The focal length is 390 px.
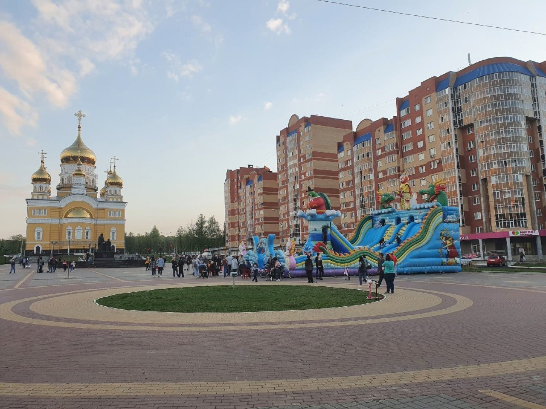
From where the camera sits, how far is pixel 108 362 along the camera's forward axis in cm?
683

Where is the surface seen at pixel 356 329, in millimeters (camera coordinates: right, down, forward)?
(1979, 2946, 9281)

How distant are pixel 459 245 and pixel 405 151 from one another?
123 feet

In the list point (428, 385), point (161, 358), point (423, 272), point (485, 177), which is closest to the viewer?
point (428, 385)

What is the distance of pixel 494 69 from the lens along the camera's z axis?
182 feet

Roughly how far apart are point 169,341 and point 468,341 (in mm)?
6139

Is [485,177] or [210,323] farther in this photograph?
[485,177]

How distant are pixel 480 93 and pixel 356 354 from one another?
5938cm

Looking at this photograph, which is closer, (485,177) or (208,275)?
(208,275)

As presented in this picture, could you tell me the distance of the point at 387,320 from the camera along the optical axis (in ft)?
33.7

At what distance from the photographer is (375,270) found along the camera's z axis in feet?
94.9

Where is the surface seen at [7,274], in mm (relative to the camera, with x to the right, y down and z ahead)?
(-25357, 6712, 37594)

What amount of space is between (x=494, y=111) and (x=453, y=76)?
911cm

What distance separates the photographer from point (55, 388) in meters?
5.57

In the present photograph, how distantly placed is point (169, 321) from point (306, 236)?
222 feet

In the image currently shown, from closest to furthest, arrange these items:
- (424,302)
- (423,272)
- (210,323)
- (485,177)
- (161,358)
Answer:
(161,358) → (210,323) → (424,302) → (423,272) → (485,177)

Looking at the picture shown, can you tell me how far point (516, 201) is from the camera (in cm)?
5388

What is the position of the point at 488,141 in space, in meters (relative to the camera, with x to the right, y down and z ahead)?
(30.34, -8.87, 55.41)

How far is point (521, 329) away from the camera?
8.88m

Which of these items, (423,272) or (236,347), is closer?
(236,347)

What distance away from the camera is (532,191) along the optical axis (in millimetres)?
54906

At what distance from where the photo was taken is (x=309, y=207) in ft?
108

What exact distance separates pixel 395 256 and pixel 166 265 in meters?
44.7
